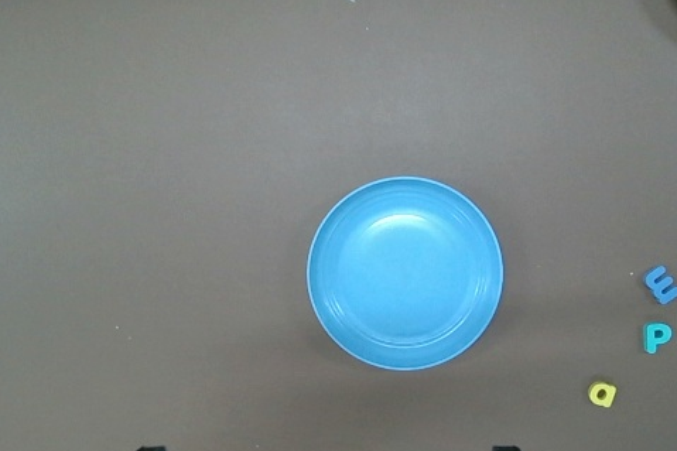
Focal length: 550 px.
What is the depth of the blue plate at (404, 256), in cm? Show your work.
Real size ≈ 19.7 cm
Edges: (307, 273), (502, 273)
Apparent size = 502 − 307 = 195 px
Distance = focal length × real size ÷ apparent size = 550 × 19.7 ÷ 195 = 55.6 cm
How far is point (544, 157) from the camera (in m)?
0.561
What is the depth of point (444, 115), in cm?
56.2
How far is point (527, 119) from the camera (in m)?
0.558
